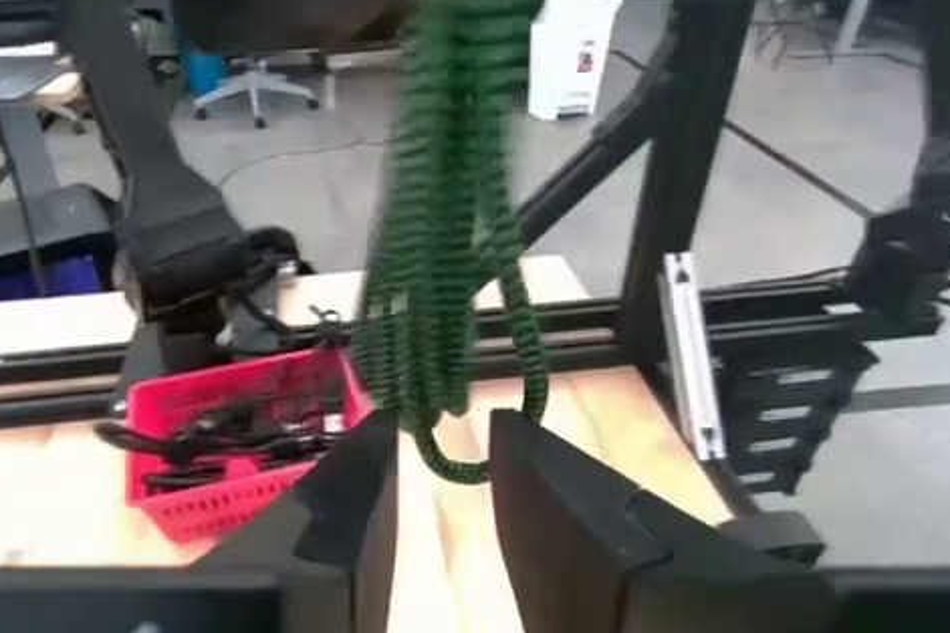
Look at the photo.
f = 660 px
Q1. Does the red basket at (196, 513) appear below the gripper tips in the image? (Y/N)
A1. Y

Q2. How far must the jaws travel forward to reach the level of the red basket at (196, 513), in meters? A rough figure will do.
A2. 0.24 meters

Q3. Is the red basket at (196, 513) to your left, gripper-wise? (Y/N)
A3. Y

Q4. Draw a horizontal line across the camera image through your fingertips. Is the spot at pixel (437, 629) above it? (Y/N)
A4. N

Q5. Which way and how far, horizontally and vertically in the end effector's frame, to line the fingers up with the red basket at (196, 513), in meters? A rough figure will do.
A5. left by 0.13 meters and down by 0.19 meters

